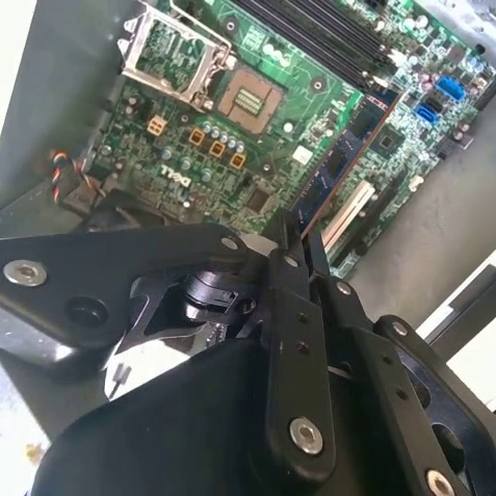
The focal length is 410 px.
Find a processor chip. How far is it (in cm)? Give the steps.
Location: (251, 99)
Edges: (227, 87), (272, 114)
Size in pixels = √((272 - 227)² + (114 - 87)²) = 52 px
True size ≈ 4.0 cm
Distance = focal length × true size / size in pixels = 410 × 4.0 / 52 = 31.5 cm
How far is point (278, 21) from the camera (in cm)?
28.5
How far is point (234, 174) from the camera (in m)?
0.344
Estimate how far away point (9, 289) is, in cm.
6.7
